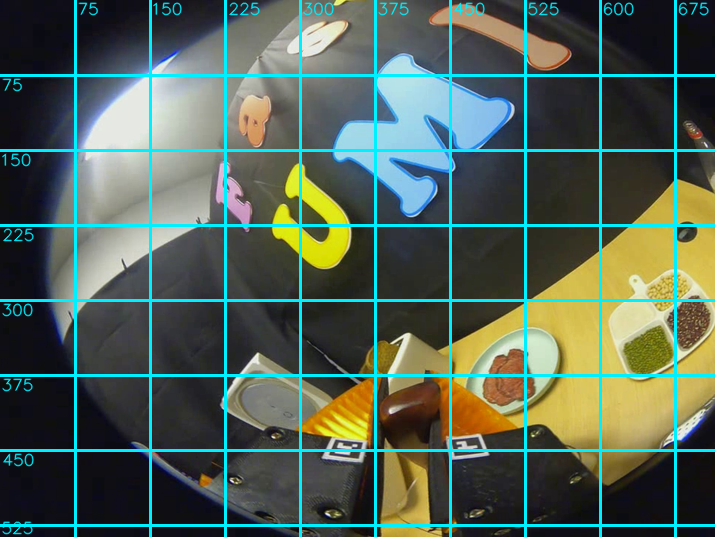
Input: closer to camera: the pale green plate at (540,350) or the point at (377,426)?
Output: The point at (377,426).
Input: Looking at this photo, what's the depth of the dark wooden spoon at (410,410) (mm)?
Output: 81 millimetres.
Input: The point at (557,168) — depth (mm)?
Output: 278 millimetres.
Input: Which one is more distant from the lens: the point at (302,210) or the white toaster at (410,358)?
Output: The point at (302,210).
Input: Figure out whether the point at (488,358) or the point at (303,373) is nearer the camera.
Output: The point at (488,358).
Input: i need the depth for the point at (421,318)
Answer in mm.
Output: 665 millimetres.
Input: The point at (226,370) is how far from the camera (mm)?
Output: 871 millimetres.
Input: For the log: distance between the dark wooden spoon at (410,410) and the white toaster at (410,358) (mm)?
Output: 430 millimetres.
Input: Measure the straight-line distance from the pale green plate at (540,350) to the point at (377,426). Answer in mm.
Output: 412 millimetres.
